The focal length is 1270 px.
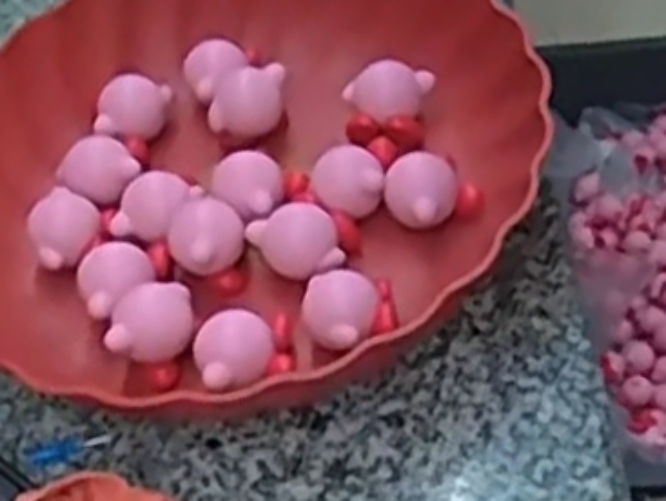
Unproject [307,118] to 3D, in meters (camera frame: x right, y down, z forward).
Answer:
(-0.012, -0.062, 0.601)

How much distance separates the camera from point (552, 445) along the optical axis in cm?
43.6

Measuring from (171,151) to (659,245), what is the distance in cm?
92.1

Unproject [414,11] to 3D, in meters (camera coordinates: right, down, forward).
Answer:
(0.036, -0.105, 0.560)

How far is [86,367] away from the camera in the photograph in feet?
1.609

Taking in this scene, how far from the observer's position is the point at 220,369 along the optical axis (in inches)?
17.88

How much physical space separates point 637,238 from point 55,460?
3.377 ft

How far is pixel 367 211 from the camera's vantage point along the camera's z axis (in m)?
0.508

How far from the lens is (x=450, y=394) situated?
0.459 m

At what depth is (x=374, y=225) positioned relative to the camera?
1.679 feet

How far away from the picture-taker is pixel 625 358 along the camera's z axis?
1.302m

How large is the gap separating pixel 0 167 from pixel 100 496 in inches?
7.06

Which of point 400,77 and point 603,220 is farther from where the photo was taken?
point 603,220

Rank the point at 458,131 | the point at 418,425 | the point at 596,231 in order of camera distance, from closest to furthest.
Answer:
the point at 418,425 < the point at 458,131 < the point at 596,231

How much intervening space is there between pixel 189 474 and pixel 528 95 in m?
0.198

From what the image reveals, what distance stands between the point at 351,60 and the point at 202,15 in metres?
0.075

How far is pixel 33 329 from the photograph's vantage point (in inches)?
19.92

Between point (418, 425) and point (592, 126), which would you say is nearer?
point (418, 425)

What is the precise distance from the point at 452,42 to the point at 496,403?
0.169 m

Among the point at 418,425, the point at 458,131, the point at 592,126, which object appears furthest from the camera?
the point at 592,126

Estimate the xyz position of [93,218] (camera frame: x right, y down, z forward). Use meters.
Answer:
(-0.097, -0.013, 0.528)

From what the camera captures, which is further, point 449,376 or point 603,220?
point 603,220

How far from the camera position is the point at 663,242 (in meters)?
1.395
